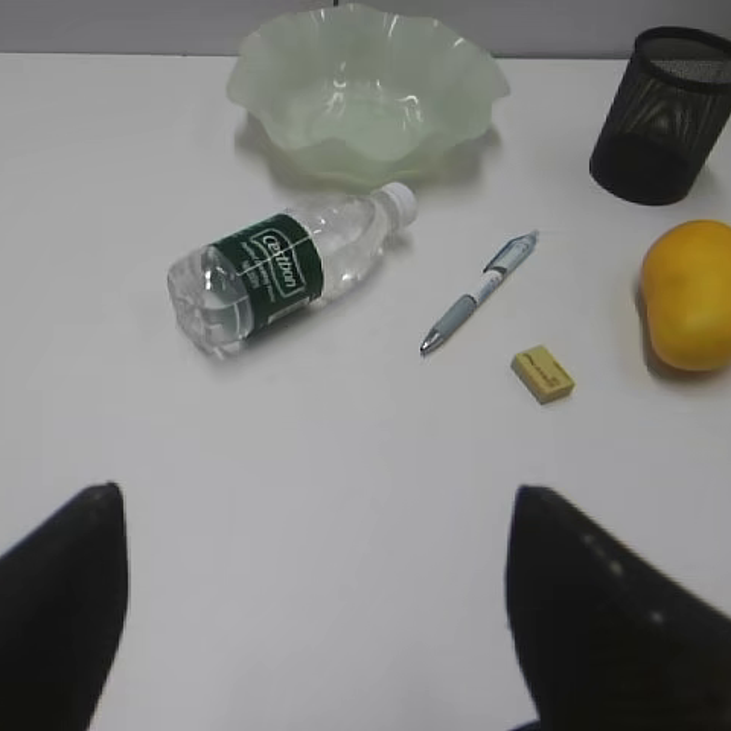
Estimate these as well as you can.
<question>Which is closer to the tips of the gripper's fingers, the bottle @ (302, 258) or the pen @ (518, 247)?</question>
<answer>The bottle</answer>
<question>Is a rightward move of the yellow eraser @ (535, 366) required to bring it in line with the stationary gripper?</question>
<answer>No</answer>
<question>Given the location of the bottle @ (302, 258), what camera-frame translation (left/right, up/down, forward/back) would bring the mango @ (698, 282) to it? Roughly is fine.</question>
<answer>23 centimetres left, then 1 centimetre up, then 0 centimetres back</answer>
